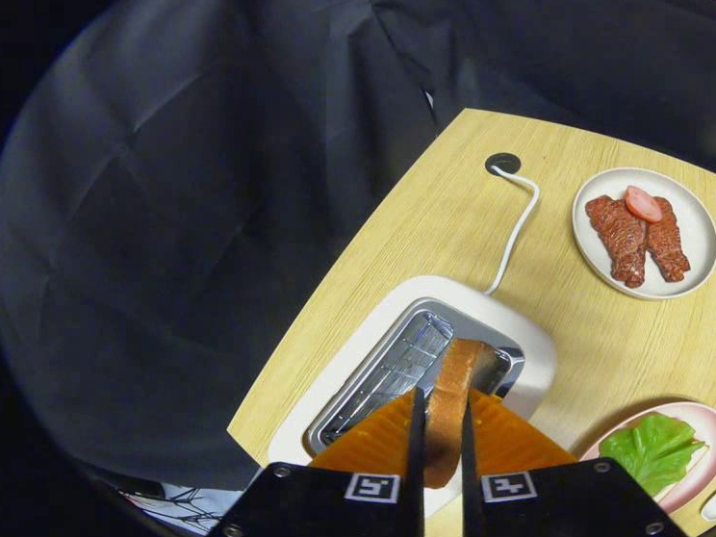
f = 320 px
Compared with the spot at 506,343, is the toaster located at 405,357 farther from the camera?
yep
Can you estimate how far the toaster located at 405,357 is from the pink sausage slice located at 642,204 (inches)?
13.8
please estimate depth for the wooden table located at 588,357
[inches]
10.1
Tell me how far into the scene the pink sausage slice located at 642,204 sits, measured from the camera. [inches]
10.2
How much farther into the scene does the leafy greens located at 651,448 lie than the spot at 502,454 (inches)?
2.9
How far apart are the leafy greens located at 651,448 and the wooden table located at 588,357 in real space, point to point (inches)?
5.7
